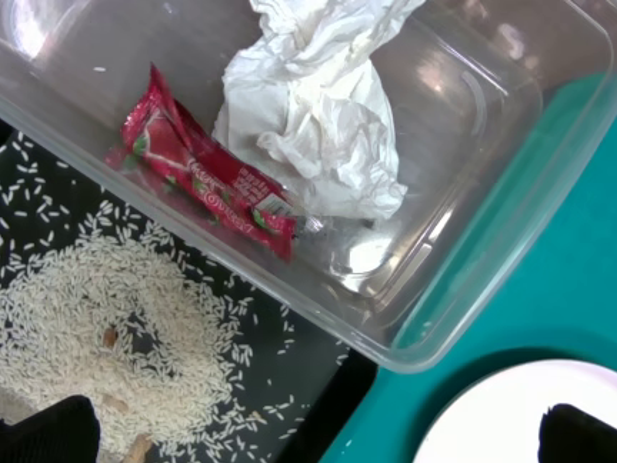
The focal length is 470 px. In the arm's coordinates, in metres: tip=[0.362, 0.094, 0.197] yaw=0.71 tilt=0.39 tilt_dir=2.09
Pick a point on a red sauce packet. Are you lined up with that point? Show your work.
Red sauce packet: pixel (166, 137)
Where the gripper would land: (300, 320)
Offset right in the picture ≈ -0.071 m
Offset up in the picture ≈ 0.086 m
Picture right, in the arm's axes = (cos(yaw), sin(yaw)) = (cos(0.71), sin(0.71)) = (0.758, 0.652)
Picture up, in the arm's axes = (-sin(yaw), cos(yaw)) = (-0.652, 0.758)
Move = offset right × picture right + offset up × picture up = -0.071 × (0.758, 0.652) + 0.086 × (-0.652, 0.758) = (-0.110, 0.019) m
Target = tip + move = (0.362, 0.094) + (-0.110, 0.019) = (0.252, 0.113) m
Distance to move = √((-0.110)² + 0.019²) = 0.112 m
Lined up (within 0.02 m)? 0.112 ≥ 0.02, so no
